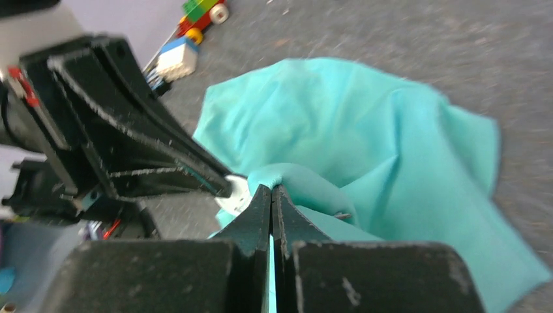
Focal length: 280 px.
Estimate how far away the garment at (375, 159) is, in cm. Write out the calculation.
Actual span ≈ 39.0 cm
Opposite edges: (216, 85), (506, 221)
Span in the image = sqrt((506 - 216)^2 + (221 - 85)^2) = 320 px
Depth = focal length * actual span / span in the image = 280 * 39.0 / 320 = 34.1 cm
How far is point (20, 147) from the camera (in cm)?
18.4
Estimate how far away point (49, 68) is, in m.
0.14
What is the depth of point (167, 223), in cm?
42.0
